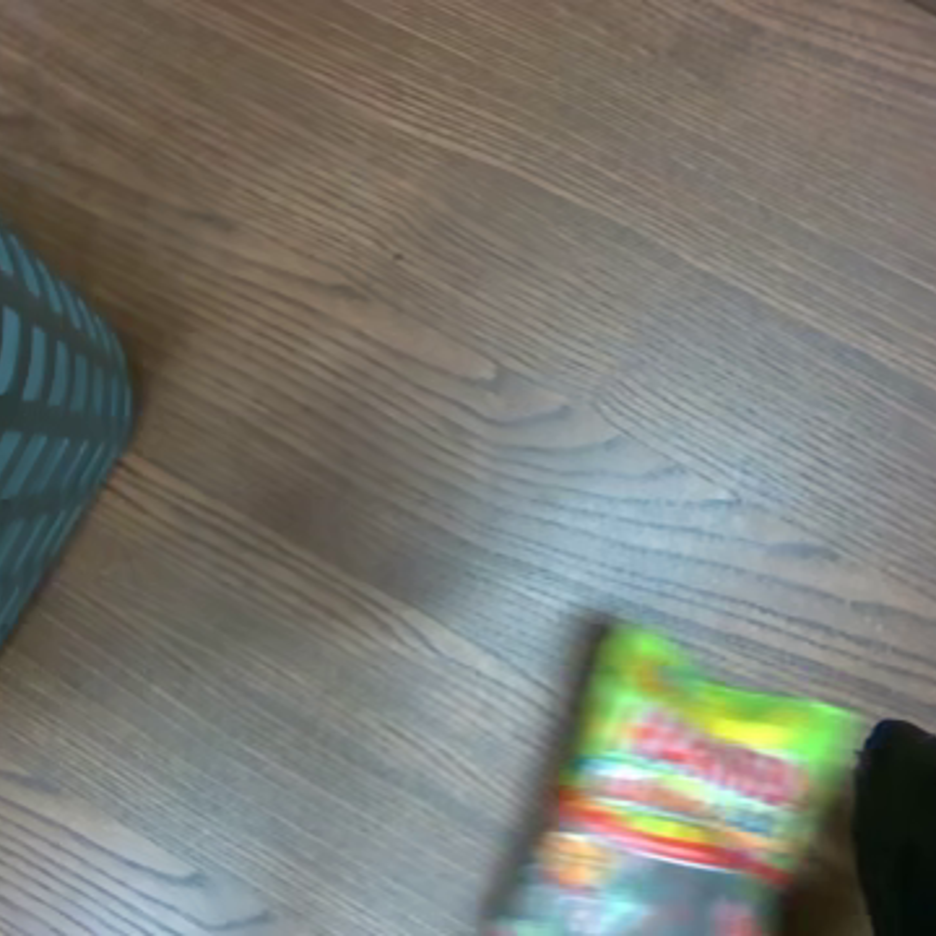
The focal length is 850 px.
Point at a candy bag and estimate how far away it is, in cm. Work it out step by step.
Pixel: (708, 765)
Endpoints: (561, 779), (790, 870)
Apparent size = √((790 − 561)² + (870 − 779)²) = 246 px
True size ≈ 11.5 cm
Depth = focal length × true size ÷ apparent size = 850 × 11.5 ÷ 246 = 39.7 cm
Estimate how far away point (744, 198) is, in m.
0.409
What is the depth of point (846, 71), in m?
0.409
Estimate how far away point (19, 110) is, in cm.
41.9
